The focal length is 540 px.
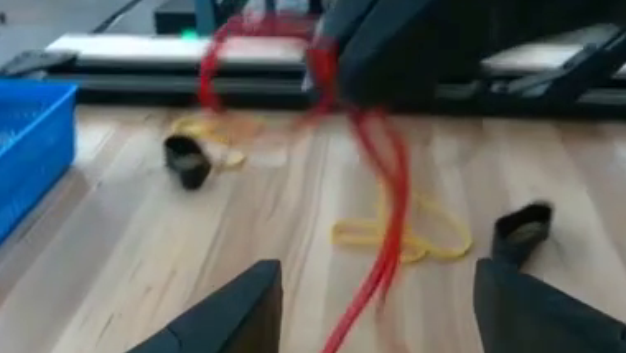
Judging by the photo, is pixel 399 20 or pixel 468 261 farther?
pixel 468 261

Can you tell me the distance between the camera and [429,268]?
1.020 feet

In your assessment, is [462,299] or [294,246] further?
[294,246]

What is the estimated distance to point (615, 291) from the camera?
29.0 centimetres

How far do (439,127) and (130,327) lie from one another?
0.948 ft

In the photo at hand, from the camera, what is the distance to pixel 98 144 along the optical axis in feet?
1.463

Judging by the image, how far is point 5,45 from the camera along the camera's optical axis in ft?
10.190

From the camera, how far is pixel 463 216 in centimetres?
35.0

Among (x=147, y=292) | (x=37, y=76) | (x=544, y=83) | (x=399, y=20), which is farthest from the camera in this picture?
(x=37, y=76)

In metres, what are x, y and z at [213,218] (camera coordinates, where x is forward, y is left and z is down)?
(0.358, 0.066, 0.028)

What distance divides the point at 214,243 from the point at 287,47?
31.4cm

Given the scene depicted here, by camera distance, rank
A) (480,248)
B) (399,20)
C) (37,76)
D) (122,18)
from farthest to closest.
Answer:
1. (122,18)
2. (37,76)
3. (480,248)
4. (399,20)

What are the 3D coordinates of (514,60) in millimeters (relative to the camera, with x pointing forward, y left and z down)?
(515, -197, -113)

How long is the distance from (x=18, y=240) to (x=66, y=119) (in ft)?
0.317

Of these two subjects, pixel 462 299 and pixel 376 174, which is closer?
pixel 462 299

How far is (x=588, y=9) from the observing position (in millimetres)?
121

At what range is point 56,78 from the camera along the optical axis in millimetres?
525

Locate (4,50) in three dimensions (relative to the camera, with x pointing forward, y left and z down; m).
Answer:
(3.040, 1.711, -0.698)

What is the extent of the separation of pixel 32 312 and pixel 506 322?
281mm

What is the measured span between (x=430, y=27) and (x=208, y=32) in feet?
4.978

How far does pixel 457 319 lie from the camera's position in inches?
10.93

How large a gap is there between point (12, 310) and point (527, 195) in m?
0.329

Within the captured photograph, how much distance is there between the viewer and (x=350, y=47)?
0.322 feet
